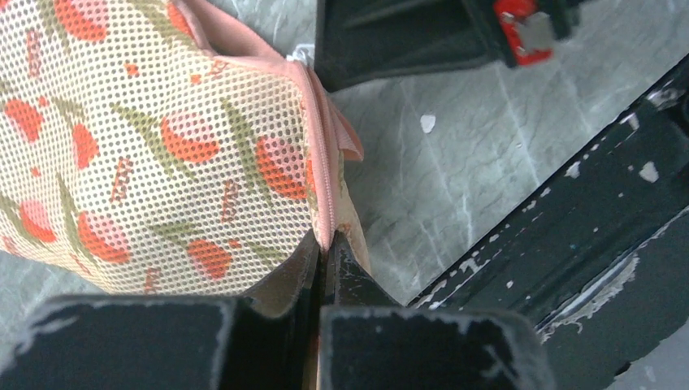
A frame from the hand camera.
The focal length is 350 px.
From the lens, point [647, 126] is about 0.20 m away.
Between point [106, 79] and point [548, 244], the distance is 0.25 m.
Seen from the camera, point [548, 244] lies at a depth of 0.21 m.
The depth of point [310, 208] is 0.15 m.
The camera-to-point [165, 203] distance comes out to 0.16 m.
